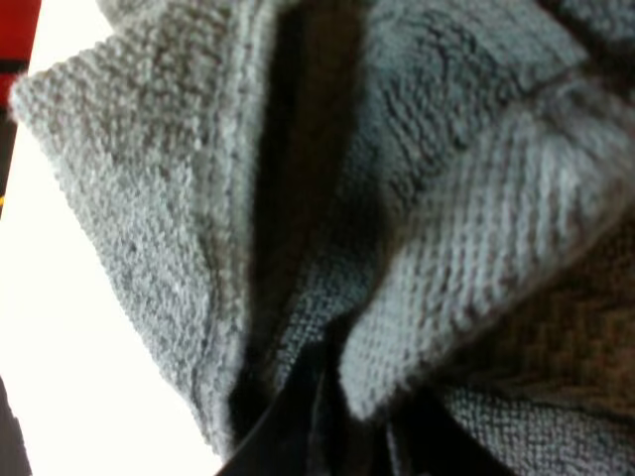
Question: Answer this for the image: the spot at [19, 226] closer to the camera than the spot at [240, 232]? Return a boolean.
Answer: false

Question: In this picture, how far from the camera is the spot at [184, 431], in m?
Answer: about 0.335m

Question: From this vantage point, how far off is the spot at [480, 40], in m?
Answer: about 0.096m

Question: What is the depth value of the spot at [232, 316], in m?
Answer: about 0.116m

Question: What depth does the camera see the spot at [41, 42] at, in m?
Answer: about 0.407m

Question: Range to the spot at [158, 426], in m?
Answer: about 0.363m

Question: Estimate the true distance between the spot at [184, 431] and the spot at [232, 316]. (Unit: m)
Answer: about 0.244m

